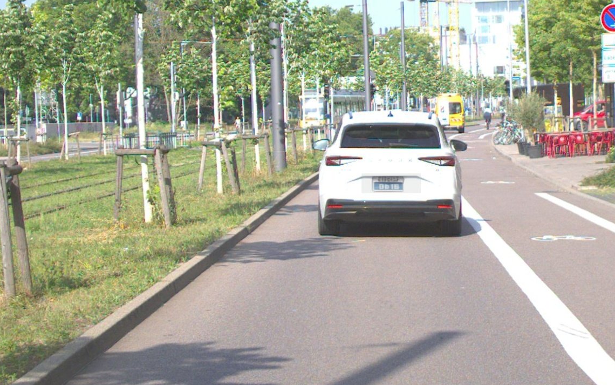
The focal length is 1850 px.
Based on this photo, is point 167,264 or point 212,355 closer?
point 212,355

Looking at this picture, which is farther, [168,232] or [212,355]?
[168,232]

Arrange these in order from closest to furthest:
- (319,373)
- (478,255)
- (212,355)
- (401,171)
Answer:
(319,373)
(212,355)
(478,255)
(401,171)

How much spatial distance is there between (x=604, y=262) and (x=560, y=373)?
703 cm

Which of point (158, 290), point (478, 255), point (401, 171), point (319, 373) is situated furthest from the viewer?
point (401, 171)

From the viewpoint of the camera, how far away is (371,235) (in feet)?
71.3

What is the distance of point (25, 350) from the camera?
1110cm

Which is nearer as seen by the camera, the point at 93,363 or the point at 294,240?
the point at 93,363

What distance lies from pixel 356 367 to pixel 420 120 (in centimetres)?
1158

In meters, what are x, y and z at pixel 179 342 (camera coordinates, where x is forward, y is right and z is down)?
(12.25, -0.84, 0.98)

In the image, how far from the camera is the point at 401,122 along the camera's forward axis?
22.3m

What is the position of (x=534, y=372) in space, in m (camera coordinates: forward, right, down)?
(10.96, 1.35, 1.06)

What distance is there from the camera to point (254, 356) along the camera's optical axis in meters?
11.6

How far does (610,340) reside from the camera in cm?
1224

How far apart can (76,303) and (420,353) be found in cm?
314

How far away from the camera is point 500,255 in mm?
18896

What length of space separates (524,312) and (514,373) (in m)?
3.00

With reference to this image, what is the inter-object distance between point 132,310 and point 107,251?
5925 mm

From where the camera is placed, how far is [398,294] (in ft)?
49.7

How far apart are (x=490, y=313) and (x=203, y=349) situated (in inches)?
107

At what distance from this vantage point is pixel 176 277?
50.5ft

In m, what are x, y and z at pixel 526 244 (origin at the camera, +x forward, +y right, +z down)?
(20.08, 2.39, 0.56)

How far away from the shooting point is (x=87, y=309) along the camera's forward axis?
1333 centimetres
